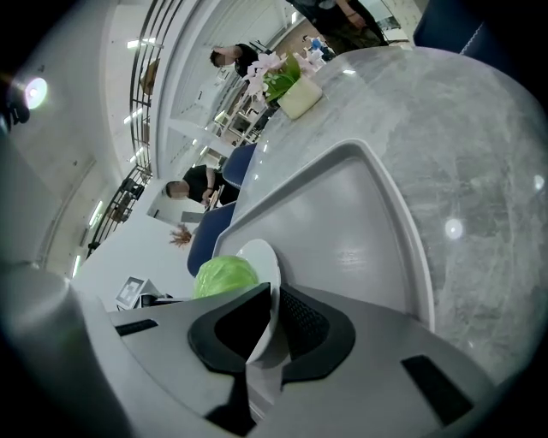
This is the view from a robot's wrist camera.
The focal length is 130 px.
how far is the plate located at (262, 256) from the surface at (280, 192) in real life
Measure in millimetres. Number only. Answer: 90
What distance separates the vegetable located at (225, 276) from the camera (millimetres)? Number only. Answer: 129
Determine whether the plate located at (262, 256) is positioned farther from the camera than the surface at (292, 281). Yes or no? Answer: yes
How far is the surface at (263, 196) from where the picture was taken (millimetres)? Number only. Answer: 285
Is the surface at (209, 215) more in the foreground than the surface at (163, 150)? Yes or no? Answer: yes
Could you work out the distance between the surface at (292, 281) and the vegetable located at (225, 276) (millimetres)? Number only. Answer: 71
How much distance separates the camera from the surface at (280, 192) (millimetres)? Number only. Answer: 176
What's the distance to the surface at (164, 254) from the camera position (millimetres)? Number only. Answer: 1995
